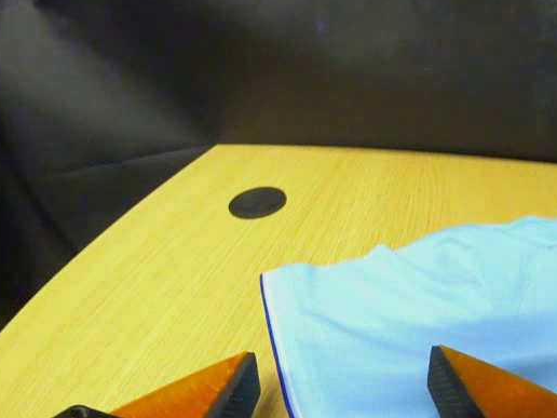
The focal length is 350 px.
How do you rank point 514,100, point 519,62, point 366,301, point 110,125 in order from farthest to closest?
point 110,125 → point 514,100 → point 519,62 → point 366,301

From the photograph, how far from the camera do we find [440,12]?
0.23m

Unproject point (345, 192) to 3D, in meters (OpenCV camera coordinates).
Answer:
(0.056, -0.015, 0.283)

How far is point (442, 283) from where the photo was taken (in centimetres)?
17.6

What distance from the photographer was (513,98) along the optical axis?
24.9cm

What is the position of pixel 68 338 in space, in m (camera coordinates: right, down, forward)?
(-0.146, 0.095, 0.184)

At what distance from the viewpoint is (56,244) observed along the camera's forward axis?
54.5cm

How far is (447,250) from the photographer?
0.20 meters

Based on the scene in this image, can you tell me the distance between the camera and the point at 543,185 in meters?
0.24

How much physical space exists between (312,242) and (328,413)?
0.13 m

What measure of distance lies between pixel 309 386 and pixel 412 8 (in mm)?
318

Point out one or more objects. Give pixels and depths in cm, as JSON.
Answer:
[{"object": "wooden table", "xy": [163, 279], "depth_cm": 22.5}]

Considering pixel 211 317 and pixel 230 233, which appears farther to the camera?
pixel 230 233

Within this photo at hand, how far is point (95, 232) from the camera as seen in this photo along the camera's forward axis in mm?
518

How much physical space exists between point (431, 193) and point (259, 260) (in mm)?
151

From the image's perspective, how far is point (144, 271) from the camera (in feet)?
0.77

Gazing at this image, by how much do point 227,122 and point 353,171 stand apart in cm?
16.4

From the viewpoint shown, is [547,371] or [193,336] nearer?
[547,371]
